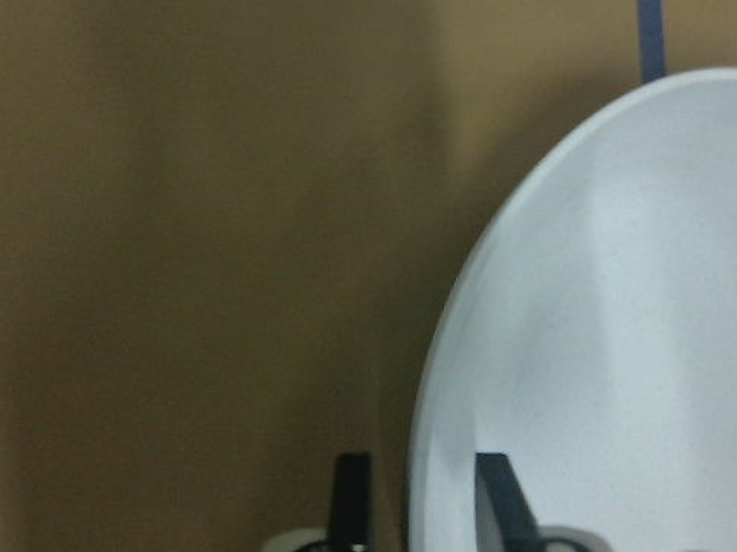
Query: What is the depth value of the surface at (28, 288)?
Result: 139 mm.
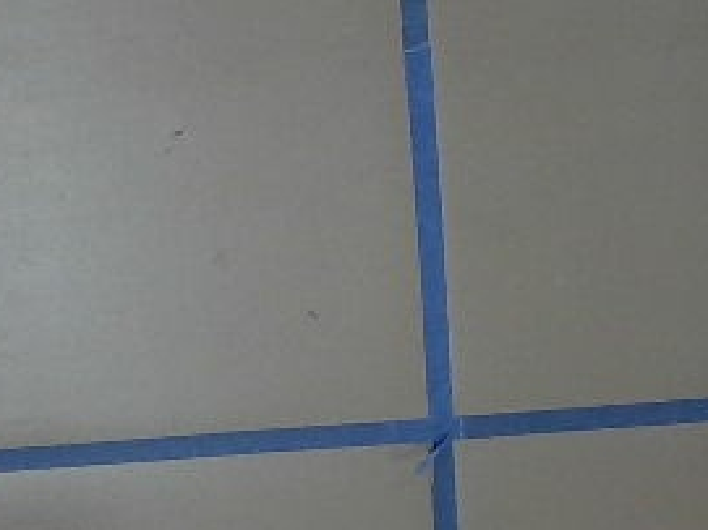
Query: What is the depth value of the surface at (359, 142)?
Result: 467 mm.
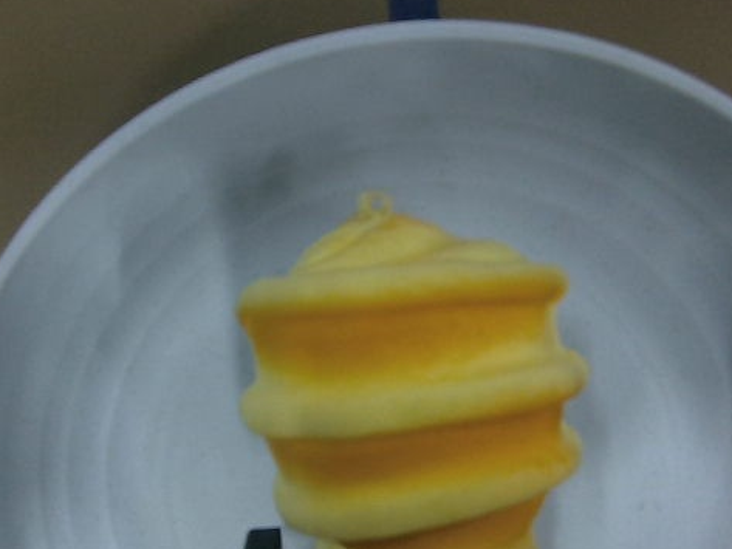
Query: What is the depth value of the surface at (661, 237)?
Result: 159 mm.
